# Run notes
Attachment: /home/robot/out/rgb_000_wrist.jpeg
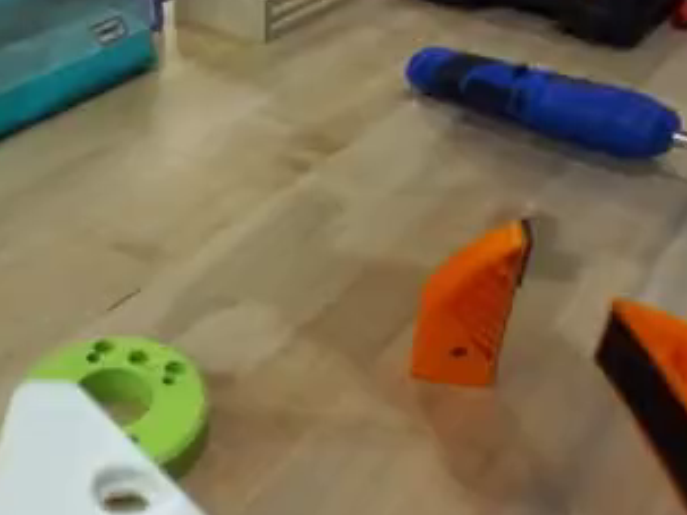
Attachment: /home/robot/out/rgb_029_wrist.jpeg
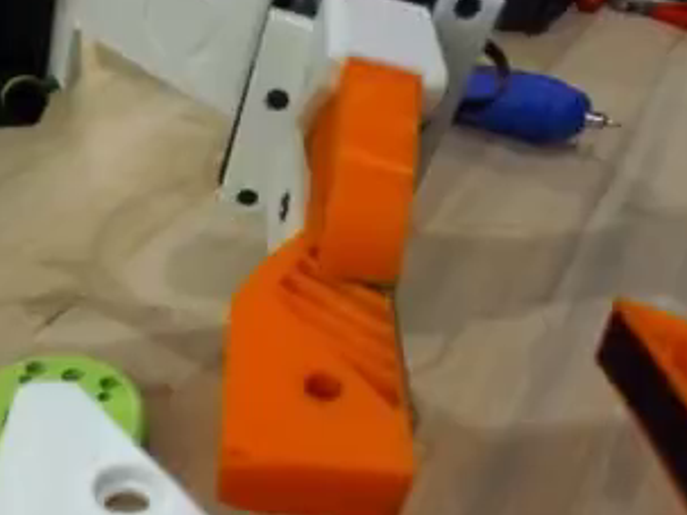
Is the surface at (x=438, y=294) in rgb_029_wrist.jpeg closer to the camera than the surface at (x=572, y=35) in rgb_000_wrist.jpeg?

yep

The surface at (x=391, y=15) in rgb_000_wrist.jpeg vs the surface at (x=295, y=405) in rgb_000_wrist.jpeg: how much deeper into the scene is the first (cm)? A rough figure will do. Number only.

46

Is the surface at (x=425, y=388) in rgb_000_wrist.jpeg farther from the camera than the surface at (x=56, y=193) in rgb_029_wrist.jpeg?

nope

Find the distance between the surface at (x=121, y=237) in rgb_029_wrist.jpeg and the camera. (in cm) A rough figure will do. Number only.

51

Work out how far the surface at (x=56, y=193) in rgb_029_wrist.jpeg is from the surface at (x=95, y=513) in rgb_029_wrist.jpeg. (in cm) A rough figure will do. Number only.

48

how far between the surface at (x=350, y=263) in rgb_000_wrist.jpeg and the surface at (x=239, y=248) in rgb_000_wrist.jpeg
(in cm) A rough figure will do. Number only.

7

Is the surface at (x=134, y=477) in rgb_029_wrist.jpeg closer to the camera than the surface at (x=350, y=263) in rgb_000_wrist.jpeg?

yep

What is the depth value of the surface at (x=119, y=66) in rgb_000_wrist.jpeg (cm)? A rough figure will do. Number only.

68

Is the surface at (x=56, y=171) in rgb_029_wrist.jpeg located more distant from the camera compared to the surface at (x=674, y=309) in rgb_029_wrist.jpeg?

yep

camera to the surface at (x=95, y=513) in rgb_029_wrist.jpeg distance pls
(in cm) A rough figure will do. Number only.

10

